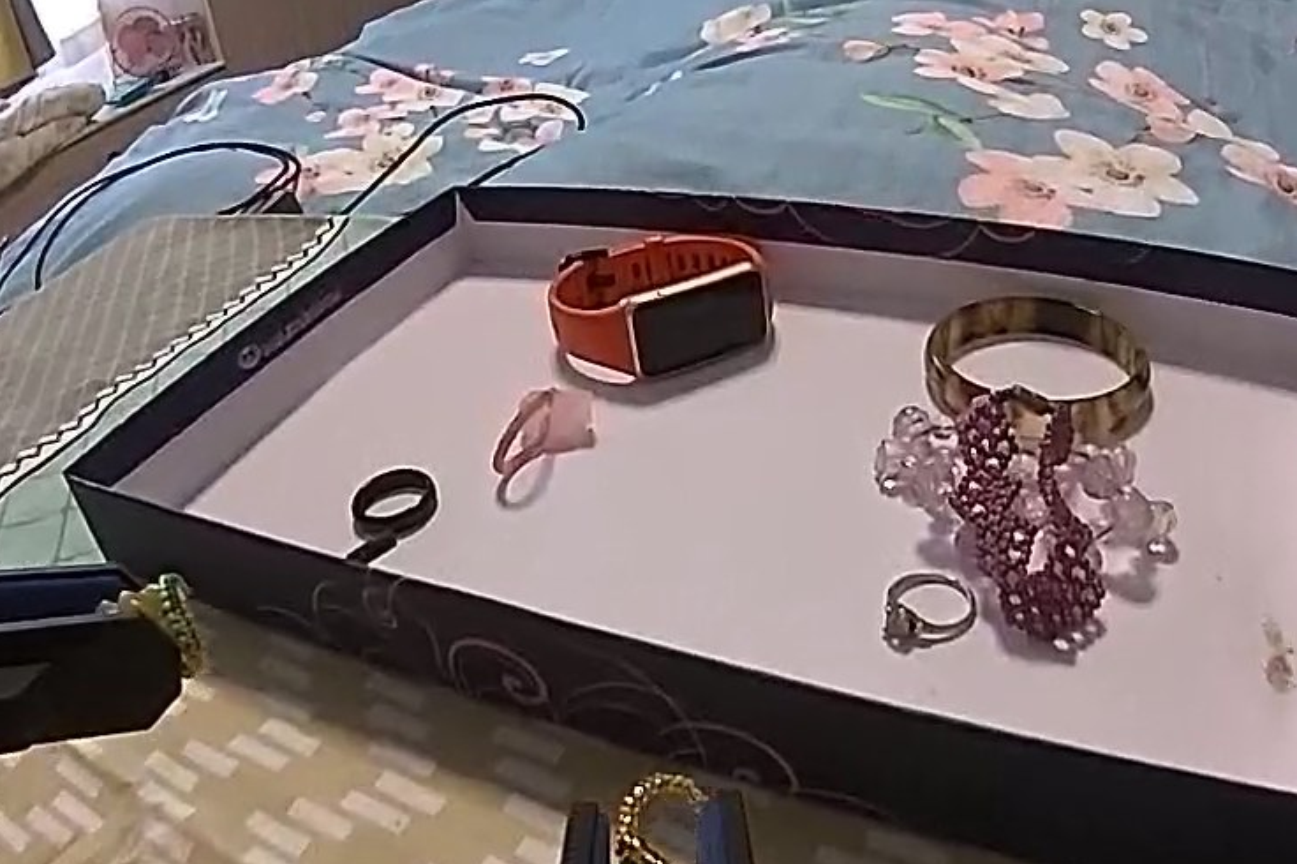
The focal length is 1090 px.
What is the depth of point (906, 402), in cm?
27.8
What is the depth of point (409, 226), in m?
0.36
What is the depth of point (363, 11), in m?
2.52
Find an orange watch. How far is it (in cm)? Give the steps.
Location: (652, 305)
Edge pixels: (552, 327), (766, 284)
Apparent size = √((766 − 552)² + (327 − 284)²) = 218 px
Actual size ≈ 6.2 cm
Depth = focal length × actual size / apparent size = 1090 × 6.2 / 218 = 31.0 cm
